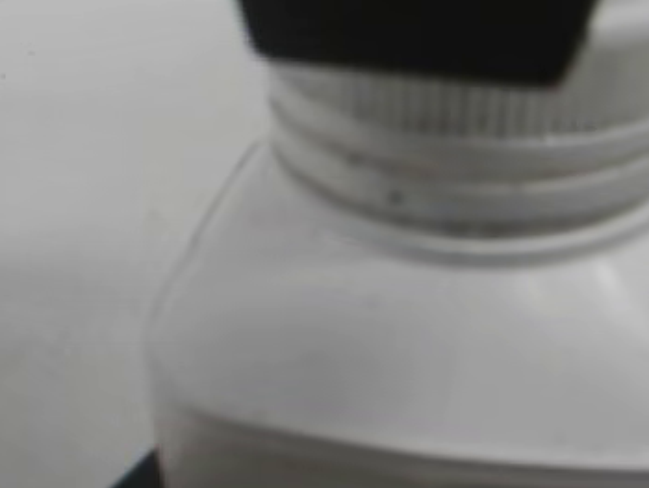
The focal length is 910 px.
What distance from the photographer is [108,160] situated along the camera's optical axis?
1.006 ft

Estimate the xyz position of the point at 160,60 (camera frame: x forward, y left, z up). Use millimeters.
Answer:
(368, 65, 73)

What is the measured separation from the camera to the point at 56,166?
30.4cm

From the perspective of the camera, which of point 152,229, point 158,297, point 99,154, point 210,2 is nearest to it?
point 158,297

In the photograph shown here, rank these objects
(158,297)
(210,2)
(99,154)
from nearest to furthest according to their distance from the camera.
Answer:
(158,297) < (99,154) < (210,2)

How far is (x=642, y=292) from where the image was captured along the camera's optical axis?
0.255 metres

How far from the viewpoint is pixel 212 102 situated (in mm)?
338

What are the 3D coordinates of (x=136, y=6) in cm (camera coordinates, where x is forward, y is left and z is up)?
(41.5, 8.4, 10.7)

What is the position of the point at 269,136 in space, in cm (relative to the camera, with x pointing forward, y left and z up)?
(32.4, 1.9, 3.8)

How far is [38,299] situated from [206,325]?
4.8 cm

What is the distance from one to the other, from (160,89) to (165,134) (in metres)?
0.035

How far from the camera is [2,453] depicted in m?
0.208

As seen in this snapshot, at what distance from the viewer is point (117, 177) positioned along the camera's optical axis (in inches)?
11.74

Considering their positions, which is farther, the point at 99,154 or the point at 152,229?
the point at 99,154

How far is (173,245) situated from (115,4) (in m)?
0.192

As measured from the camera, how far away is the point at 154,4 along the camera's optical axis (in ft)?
1.368

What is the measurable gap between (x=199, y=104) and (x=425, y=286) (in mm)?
129

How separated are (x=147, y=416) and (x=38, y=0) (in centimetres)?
26.8

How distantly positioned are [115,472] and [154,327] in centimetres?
4.2

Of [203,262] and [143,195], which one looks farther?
[143,195]

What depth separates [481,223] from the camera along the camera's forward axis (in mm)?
283

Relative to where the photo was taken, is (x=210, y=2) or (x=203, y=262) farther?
(x=210, y=2)

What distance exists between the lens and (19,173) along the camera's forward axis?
301 mm
